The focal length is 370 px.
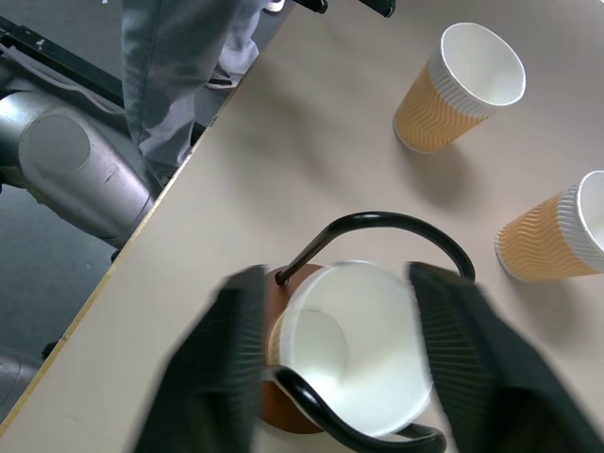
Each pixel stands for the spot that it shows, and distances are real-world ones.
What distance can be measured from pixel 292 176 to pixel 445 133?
13.0 cm

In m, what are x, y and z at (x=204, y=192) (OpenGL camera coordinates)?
(-0.067, 0.025, -0.265)

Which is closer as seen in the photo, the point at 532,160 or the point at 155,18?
the point at 532,160

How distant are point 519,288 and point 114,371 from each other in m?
0.317

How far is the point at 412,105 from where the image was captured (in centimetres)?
29.7

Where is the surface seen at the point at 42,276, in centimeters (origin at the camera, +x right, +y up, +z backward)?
(-61.9, -11.6, -89.5)

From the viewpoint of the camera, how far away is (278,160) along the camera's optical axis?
29.0cm

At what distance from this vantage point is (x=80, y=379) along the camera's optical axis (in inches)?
8.31

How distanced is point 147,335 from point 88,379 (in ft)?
0.127

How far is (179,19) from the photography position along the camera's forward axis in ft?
1.755

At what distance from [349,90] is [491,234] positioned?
180 mm

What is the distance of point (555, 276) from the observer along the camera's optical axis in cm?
28.9

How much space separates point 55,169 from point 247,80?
19.7 cm

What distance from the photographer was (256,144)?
0.289m

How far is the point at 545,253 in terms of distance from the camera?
277 millimetres

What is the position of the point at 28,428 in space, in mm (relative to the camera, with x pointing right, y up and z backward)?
(-144, -107, -198)

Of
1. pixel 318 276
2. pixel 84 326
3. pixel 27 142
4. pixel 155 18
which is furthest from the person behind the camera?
pixel 155 18

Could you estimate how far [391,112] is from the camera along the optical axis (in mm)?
343

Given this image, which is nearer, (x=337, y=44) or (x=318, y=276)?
(x=318, y=276)

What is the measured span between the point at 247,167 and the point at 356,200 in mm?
89

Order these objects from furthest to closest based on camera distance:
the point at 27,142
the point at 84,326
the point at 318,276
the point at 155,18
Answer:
the point at 155,18, the point at 27,142, the point at 84,326, the point at 318,276

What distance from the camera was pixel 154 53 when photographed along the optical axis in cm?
59.5

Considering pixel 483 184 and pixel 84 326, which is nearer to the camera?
pixel 84 326
